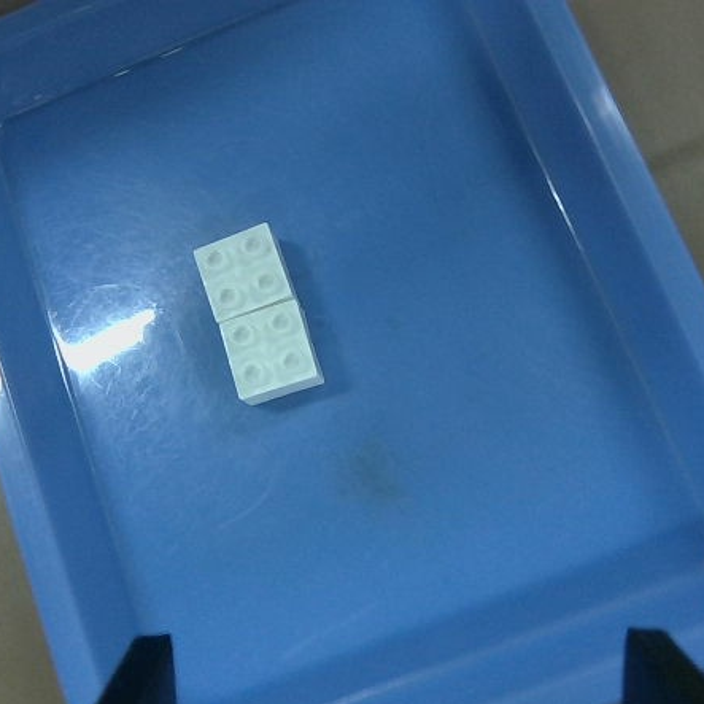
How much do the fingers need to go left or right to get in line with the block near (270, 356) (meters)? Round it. The side-to-side move that centers the gripper on the block near (270, 356) is 0.04 m to the left.
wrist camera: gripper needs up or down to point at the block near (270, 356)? In this camera frame, the fingers aim at the block near (270, 356) once they move up.
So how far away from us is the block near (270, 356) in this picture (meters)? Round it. Looking through the camera, the block near (270, 356) is about 0.28 m away.
